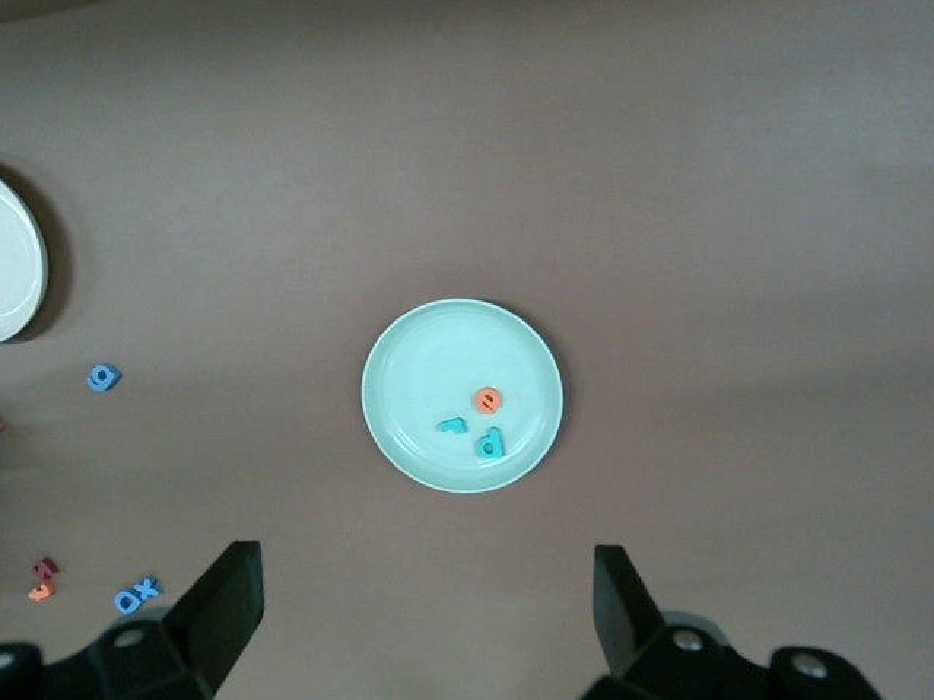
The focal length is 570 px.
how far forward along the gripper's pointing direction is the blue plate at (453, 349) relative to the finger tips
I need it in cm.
40.4 centimetres along the approach axis.
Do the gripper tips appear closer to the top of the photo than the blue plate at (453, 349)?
No.
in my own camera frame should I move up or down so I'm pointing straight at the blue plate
Go up to aim at the blue plate.
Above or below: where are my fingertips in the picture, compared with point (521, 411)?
The fingertips appear below point (521, 411) in the picture.
